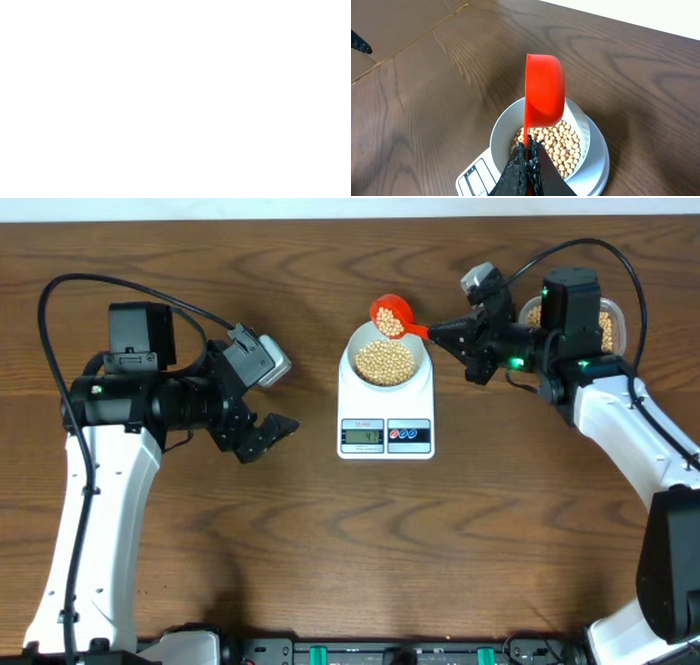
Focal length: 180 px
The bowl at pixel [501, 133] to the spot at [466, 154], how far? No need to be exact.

5 inches

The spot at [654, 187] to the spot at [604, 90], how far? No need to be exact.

6 inches

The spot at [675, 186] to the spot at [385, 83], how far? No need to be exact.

32 inches

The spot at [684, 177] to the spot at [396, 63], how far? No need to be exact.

35 inches

